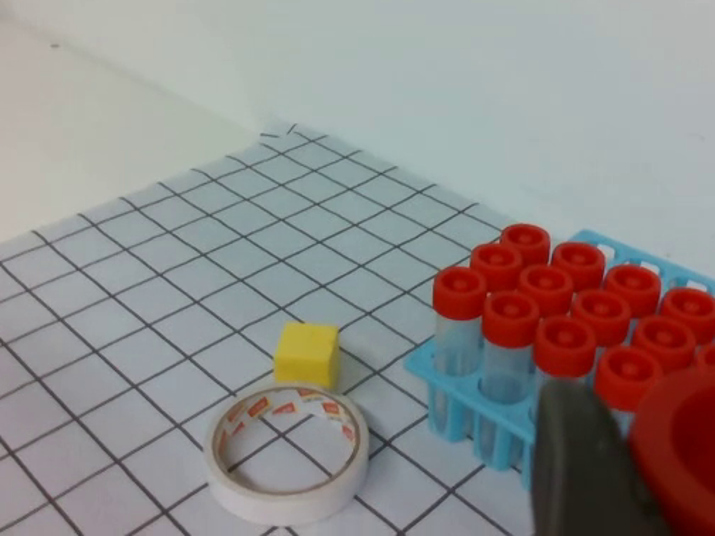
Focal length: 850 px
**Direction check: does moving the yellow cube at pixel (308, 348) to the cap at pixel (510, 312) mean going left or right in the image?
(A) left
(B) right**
B

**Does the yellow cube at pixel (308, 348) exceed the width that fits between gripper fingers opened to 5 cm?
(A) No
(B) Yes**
A

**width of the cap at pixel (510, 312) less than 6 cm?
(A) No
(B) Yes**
B

